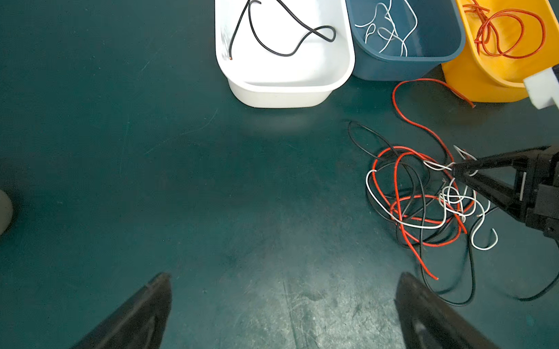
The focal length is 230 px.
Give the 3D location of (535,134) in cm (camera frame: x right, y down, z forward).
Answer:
(40.9, -6.1, 35.8)

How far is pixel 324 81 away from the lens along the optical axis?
300 mm

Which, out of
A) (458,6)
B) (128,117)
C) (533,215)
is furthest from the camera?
(458,6)

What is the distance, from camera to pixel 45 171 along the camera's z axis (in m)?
0.263

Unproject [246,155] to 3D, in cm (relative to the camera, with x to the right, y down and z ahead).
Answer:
(-4.3, -2.4, 29.5)

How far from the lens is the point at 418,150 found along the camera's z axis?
1.072ft

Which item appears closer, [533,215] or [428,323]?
[428,323]

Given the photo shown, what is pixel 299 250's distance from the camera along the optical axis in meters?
0.280

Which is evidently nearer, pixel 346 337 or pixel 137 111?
pixel 346 337

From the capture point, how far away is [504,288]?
30.1 centimetres

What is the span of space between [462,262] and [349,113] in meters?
0.234

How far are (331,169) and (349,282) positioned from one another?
0.129 m

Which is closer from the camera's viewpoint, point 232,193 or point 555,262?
point 232,193

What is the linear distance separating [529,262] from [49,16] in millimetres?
718

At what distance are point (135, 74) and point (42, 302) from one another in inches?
9.99

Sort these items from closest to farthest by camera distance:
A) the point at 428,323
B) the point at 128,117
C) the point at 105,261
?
the point at 428,323 → the point at 105,261 → the point at 128,117

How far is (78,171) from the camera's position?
267 mm

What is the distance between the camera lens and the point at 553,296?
306 millimetres

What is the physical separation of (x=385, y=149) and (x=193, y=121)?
0.856ft

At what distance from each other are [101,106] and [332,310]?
14.20 inches

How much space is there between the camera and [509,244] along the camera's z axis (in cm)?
31.4

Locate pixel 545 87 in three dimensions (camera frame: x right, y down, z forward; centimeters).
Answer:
(23.9, -7.3, 19.8)

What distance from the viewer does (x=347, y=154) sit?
312 mm
